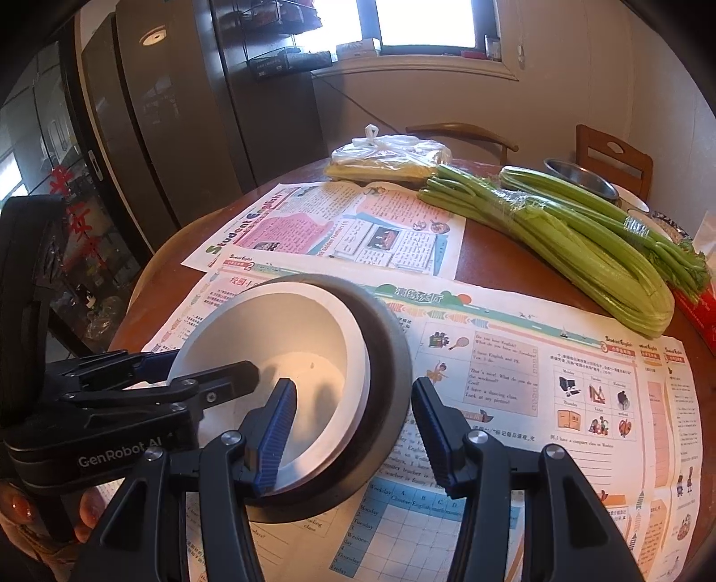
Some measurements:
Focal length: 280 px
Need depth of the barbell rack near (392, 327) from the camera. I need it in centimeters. not visible
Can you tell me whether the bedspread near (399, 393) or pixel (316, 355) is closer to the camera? bedspread not visible
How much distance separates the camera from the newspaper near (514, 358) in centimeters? approx. 20.0 centimeters
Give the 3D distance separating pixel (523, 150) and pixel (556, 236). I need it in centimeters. approx. 105.7 centimeters
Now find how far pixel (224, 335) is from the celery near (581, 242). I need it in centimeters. approx. 35.4 centimeters
